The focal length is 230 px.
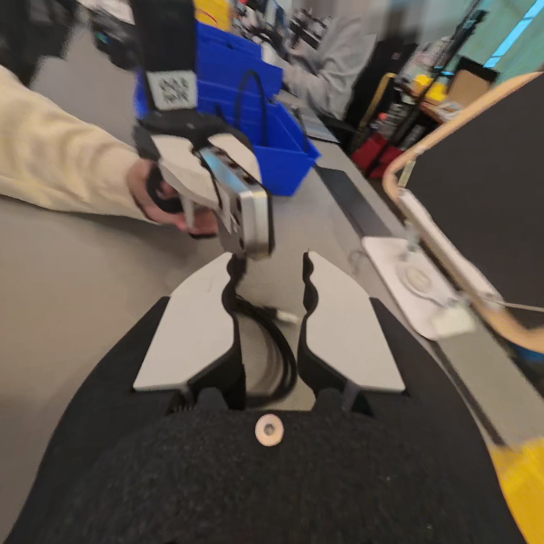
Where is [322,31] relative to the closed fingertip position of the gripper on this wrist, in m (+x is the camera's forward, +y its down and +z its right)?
(0.787, -0.970, 0.204)

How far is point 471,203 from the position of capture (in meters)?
0.317

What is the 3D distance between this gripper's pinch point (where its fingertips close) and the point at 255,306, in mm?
172

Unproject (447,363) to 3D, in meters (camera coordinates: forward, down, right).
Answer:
(0.370, 0.149, 0.284)

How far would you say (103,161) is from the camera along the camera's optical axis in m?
0.274

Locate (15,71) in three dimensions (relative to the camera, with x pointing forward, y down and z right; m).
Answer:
(0.737, -0.648, -0.828)

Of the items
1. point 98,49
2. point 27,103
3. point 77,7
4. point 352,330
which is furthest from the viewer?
point 77,7

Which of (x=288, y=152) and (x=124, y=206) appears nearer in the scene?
(x=124, y=206)

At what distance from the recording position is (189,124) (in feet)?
0.661

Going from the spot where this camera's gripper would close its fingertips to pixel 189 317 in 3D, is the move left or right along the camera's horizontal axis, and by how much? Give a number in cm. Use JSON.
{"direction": "left", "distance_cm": 2.9}

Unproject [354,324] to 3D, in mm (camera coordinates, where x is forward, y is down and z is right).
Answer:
(80, 18, 29)

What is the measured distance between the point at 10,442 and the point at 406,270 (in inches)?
22.67

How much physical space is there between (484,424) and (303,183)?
0.538 m

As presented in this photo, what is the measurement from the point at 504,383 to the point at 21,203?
2.522ft

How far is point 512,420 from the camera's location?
0.346m

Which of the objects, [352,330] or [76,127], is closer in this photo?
[352,330]

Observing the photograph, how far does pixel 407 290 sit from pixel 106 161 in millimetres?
517

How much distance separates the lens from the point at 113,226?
0.316m

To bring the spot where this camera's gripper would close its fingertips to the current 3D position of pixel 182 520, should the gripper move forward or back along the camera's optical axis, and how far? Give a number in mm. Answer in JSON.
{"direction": "back", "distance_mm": 105}

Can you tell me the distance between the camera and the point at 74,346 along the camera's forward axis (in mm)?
225

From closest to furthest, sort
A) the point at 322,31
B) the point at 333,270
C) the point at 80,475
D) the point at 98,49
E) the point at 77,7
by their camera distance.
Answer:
the point at 80,475, the point at 333,270, the point at 98,49, the point at 77,7, the point at 322,31

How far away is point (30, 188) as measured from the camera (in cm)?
27.2

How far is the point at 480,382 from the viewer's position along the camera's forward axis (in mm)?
370

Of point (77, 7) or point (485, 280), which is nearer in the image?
point (485, 280)

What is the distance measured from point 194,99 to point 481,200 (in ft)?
1.244

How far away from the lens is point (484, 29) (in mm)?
4442

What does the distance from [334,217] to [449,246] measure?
243mm
